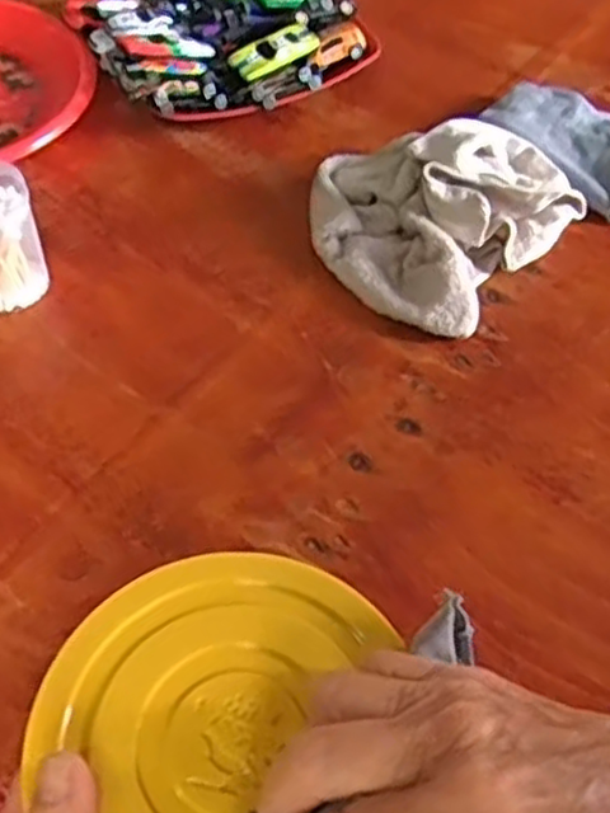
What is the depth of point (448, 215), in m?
0.55
